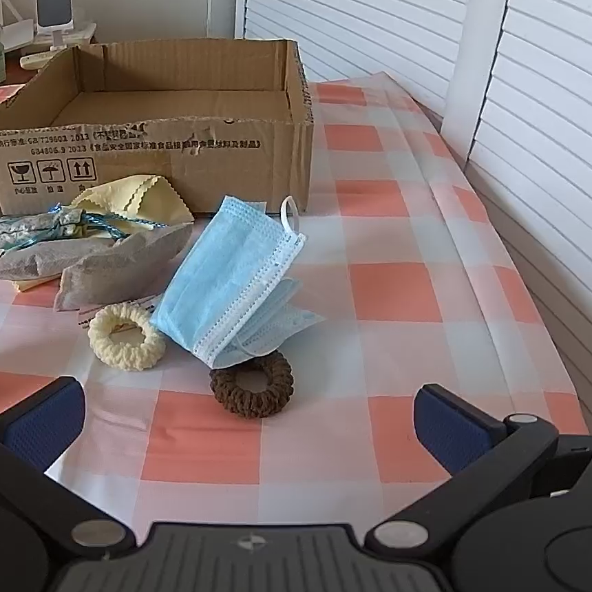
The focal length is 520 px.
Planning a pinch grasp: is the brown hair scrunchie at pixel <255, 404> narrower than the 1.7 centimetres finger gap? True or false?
False.
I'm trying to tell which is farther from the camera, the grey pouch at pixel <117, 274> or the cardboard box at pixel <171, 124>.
cardboard box
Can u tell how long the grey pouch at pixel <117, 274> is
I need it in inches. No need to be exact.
3
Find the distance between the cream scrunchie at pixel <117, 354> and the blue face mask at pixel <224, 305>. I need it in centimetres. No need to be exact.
6
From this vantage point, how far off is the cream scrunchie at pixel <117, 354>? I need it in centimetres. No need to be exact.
27
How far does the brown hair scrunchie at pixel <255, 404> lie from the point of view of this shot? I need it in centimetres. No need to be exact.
25
